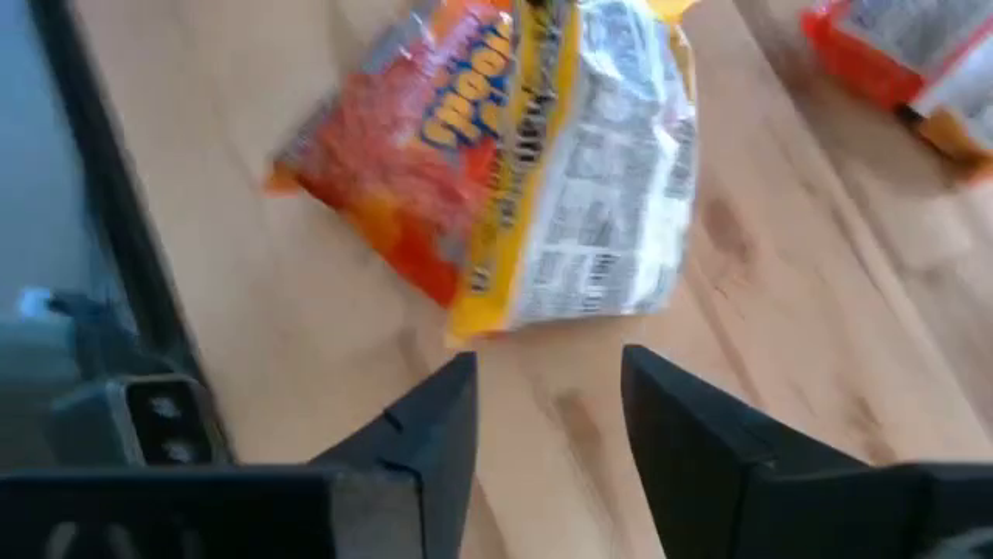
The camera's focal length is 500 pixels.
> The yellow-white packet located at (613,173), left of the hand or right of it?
Should be right.
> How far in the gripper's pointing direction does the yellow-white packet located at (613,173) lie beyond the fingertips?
About 5.6 cm.
